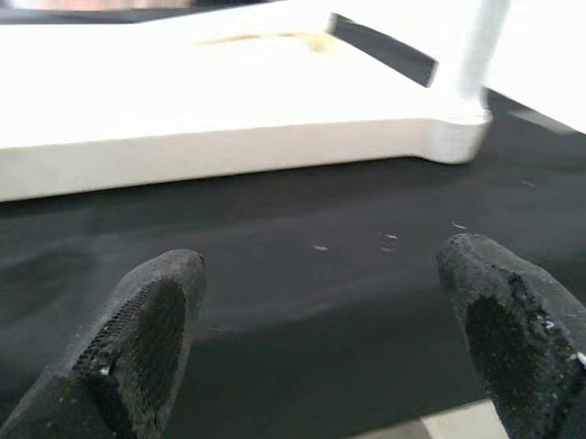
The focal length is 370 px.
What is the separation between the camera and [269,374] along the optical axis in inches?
7.22

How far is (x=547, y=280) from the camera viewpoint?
0.227ft

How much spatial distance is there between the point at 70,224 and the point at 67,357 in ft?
0.628

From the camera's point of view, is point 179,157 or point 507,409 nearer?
point 507,409

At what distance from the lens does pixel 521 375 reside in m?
0.068

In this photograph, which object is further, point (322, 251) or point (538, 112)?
point (538, 112)

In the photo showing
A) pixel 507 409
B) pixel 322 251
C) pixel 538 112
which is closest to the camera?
pixel 507 409

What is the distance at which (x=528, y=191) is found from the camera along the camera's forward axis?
0.292 m

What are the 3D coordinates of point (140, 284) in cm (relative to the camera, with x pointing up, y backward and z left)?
(-1.4, -7.4, 3.0)

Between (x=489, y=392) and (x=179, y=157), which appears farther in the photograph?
(x=179, y=157)

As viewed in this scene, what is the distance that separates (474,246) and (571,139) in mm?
378

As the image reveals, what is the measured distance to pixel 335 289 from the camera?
207mm

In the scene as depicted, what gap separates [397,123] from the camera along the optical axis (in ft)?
0.980

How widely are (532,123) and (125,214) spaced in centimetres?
40.6

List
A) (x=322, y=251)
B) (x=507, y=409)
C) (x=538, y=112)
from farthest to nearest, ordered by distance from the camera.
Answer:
(x=538, y=112), (x=322, y=251), (x=507, y=409)

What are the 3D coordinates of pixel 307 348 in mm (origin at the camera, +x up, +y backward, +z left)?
(-68, -189, -8)

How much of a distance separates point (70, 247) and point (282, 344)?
0.132 m

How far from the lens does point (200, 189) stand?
0.262 m

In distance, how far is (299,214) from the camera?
0.836ft

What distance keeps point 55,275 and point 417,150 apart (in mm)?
272

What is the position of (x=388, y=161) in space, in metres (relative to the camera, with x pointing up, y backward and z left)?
(0.044, -0.315, -0.082)

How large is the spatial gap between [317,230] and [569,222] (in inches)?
7.07

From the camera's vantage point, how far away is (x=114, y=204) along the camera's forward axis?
0.796 ft
